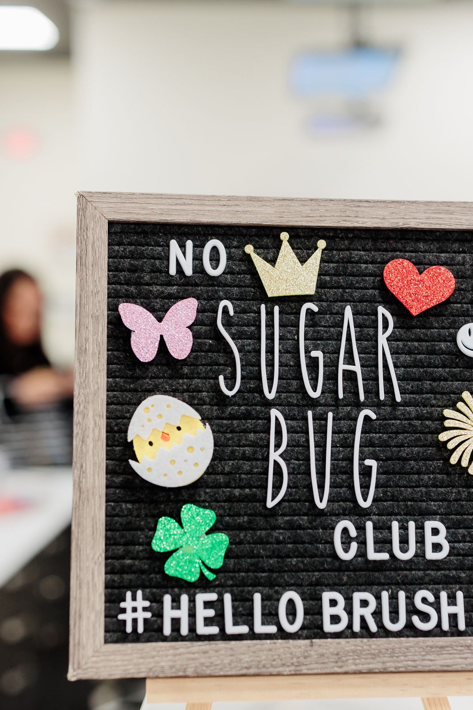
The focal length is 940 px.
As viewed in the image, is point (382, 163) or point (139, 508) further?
point (382, 163)

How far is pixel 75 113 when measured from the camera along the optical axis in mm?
5483

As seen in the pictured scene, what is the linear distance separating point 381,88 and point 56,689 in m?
2.82

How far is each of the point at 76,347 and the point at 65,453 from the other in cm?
259

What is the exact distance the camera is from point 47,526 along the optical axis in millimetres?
2402

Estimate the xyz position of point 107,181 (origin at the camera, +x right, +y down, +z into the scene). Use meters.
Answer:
(-0.59, -0.79, 4.42)

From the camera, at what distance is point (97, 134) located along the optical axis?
175 inches

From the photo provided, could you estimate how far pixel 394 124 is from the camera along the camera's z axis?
436cm

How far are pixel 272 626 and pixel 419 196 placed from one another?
4.14 meters

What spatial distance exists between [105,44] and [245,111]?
702mm

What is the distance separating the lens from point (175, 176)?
174 inches

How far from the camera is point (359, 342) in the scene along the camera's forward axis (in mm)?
659

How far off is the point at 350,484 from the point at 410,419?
0.20 ft

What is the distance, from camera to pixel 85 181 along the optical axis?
181 inches

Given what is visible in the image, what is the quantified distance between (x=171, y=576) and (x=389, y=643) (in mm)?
150

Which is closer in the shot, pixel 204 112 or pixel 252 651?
pixel 252 651

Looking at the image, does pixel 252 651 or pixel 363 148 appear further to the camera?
pixel 363 148

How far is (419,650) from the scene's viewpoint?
61 centimetres

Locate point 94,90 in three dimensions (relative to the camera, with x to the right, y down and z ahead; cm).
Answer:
(-65, -121, 445)

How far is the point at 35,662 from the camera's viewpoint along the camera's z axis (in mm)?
2285

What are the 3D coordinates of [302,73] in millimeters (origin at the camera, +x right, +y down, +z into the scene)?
(269, -1137, 3881)
